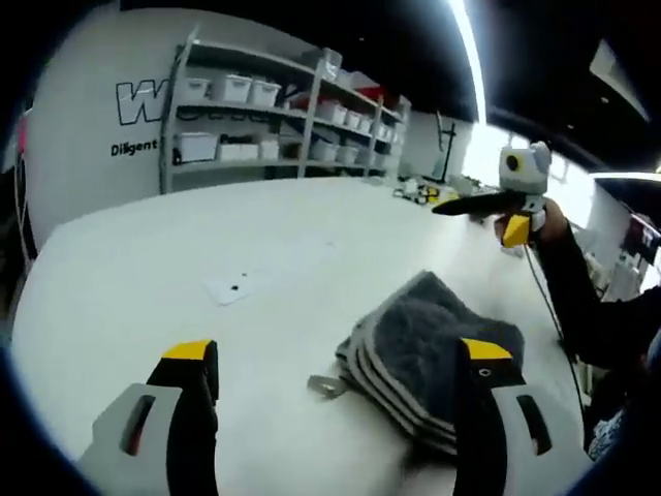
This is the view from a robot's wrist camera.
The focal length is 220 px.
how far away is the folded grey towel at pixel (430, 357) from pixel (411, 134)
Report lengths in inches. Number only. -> 236.8
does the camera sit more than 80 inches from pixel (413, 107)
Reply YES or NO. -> YES
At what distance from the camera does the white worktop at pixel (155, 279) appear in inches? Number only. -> 9.6
